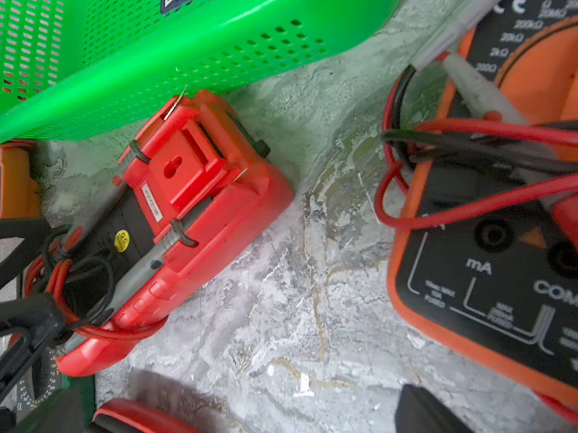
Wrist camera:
Could you check whether the basket at column 67, row 58 is right or left of the gripper in this image? Return JSON.
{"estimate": "left"}

Will moving the gripper forward by 0.15 m undershoot the basket at column 67, row 58 at the fingertips? Return JSON.
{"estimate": true}

